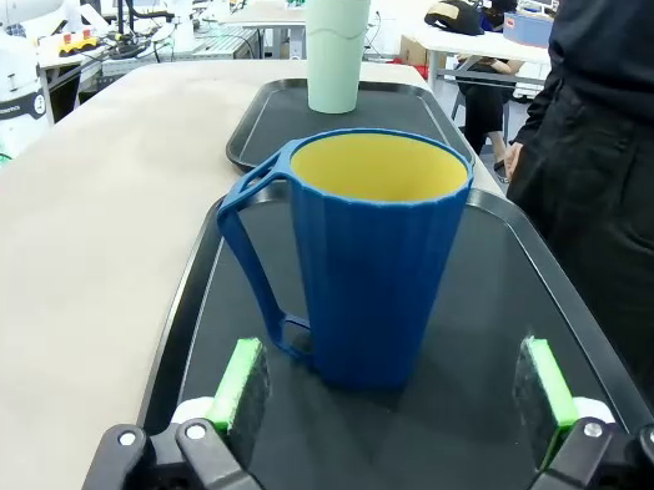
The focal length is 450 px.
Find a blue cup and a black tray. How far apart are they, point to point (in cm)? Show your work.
Blue cup: at (381, 246), depth ≈ 16.5 cm
Black tray: at (278, 116), depth ≈ 57.4 cm
Gap across the image ≈ 20.7 cm
Depth gap = 57.4 - 16.5 = 40.9 cm
Straight-line distance = √(gap across the image² + depth gap²) = √(20.7² + 40.9²) = 45.8 cm
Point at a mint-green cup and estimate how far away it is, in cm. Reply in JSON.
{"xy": [337, 16], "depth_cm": 51.4}
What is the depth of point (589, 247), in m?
0.438
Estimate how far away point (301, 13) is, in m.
1.725
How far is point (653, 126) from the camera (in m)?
0.366
